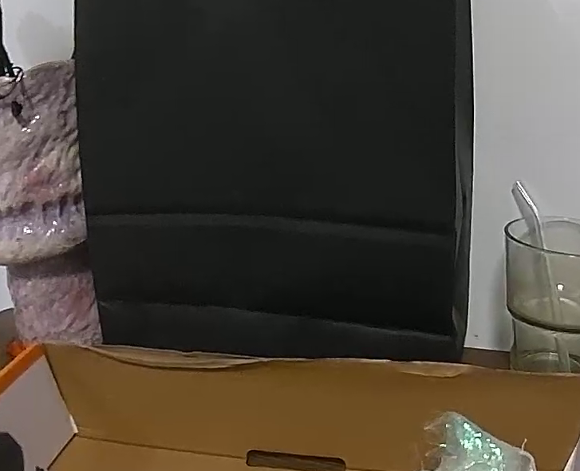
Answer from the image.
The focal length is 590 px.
What depth does the camera see point (242, 270) at, in cm? Answer: 37.5 cm
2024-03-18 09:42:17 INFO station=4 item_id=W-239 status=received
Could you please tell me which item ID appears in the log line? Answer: W-239
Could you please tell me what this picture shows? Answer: It shows an open cardboard box in front of a large black bag-like object, with a mottled, textured object on the left and a glass holding a straw on the right.
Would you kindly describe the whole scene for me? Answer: A tall black item with horizontal creases, which looks like a paper bag, stands against a pale wall. To its left is a shiny, mottled pinkish-grey object, and to its right is a tinted glass with a clear straw. In the foreground is an open cardboard box with a brown interior, with some shimmery, iridescent material at the lower right.
Between the point at pixel (529, 209) and the black paper bag at pixel (273, 118), which is at greater depth? Answer: the point at pixel (529, 209)
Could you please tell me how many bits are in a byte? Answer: Eight bits
